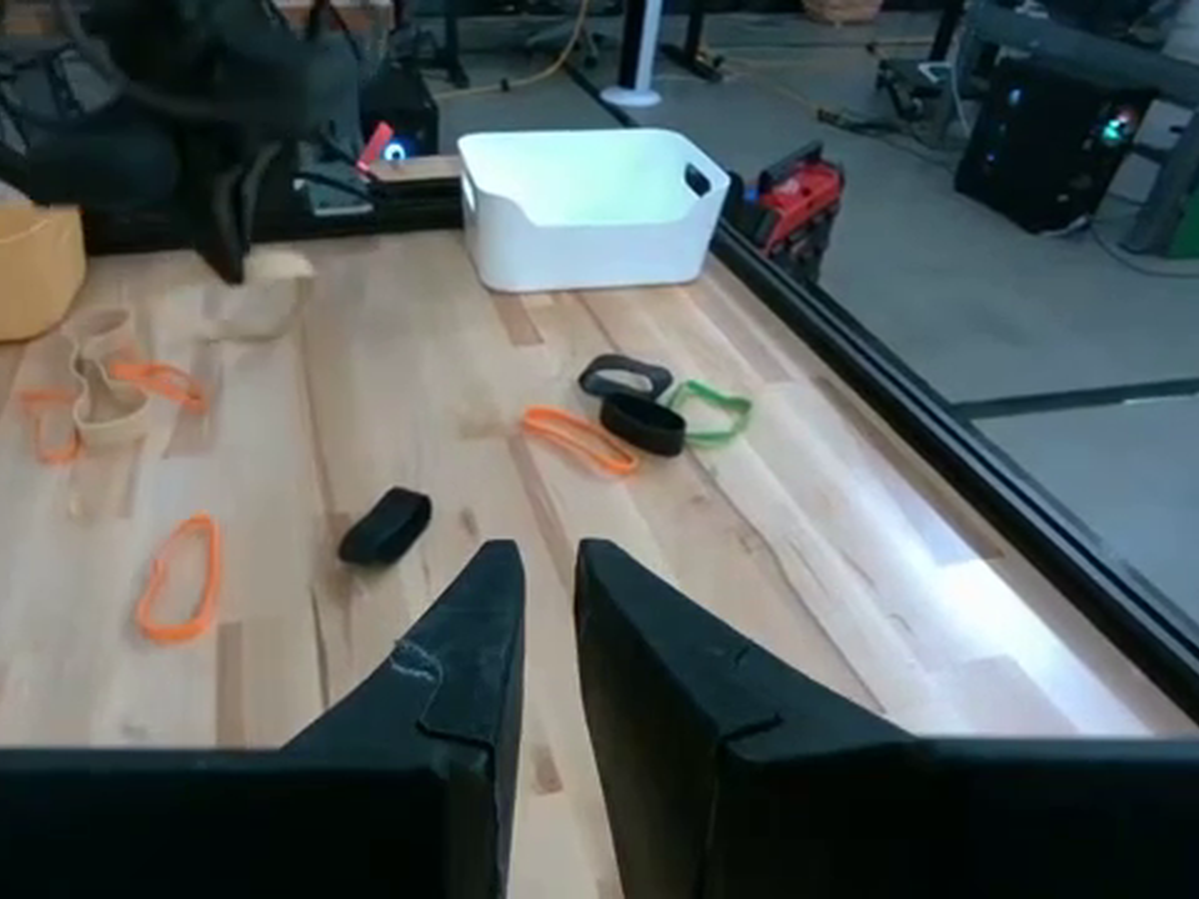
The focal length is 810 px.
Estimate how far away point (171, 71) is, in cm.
36.9
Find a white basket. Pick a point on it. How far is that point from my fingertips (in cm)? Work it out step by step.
Where the fingertips would meet: pixel (561, 586), depth ≈ 10.9 cm
White basket: pixel (635, 225), depth ≈ 60.2 cm
Forward = object depth - fingertip depth = 60.2 - 10.9 = 49.3 cm
Right of the fingertips ≈ 10.3 cm
Down from the fingertips ≈ -18.4 cm
Total distance = √(forward² + right² + down²) = √(49.3² + 10.3² + (-18.4)²) = 53.6 cm
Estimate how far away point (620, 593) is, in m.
0.087
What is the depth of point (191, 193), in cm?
40.3
